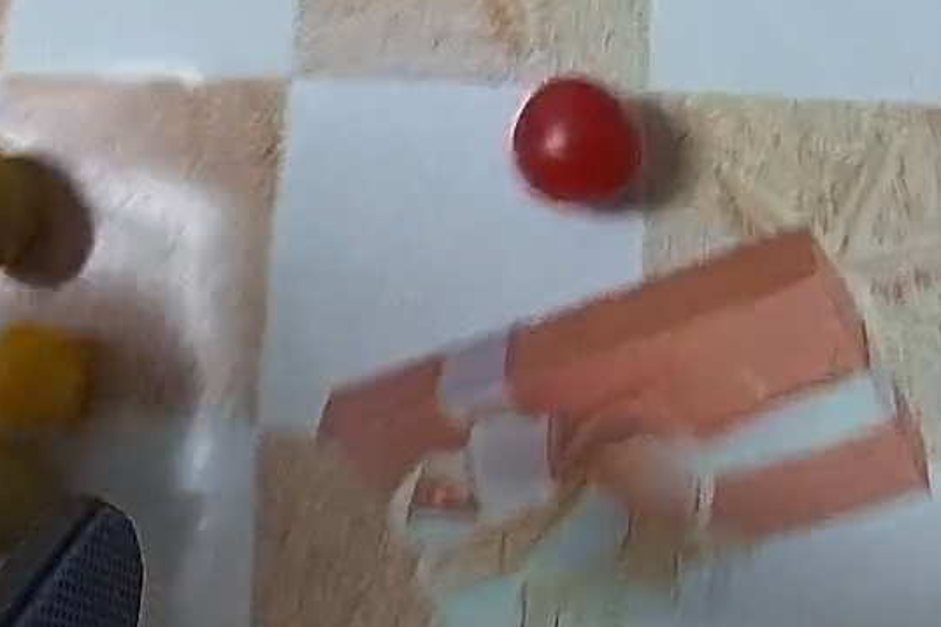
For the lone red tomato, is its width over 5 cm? no
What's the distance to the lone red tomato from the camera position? The lone red tomato sits about 17.4 cm away.
